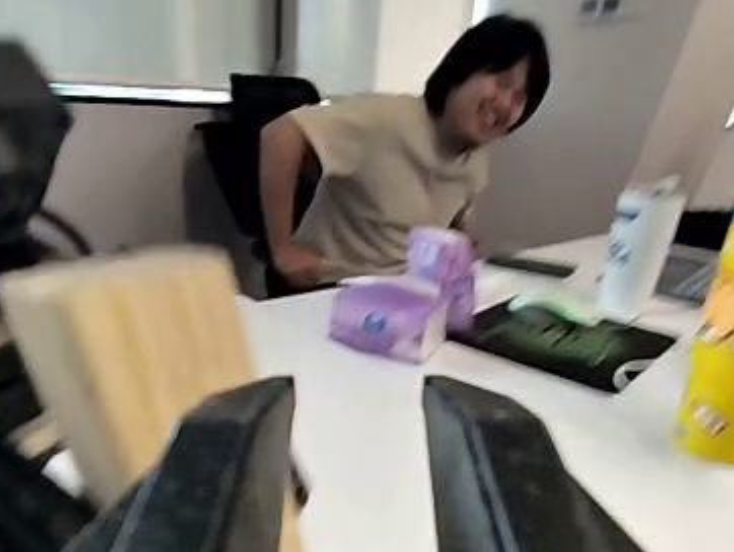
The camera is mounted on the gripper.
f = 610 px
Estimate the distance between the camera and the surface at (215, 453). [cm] 6.6cm
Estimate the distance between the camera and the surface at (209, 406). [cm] 7.6cm
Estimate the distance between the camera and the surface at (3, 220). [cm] 16.9cm
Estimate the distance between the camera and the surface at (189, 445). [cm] 6.7cm
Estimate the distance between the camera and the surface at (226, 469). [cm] 6.3cm
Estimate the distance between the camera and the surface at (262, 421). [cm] 7.3cm
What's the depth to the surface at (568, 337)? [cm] 73.8cm
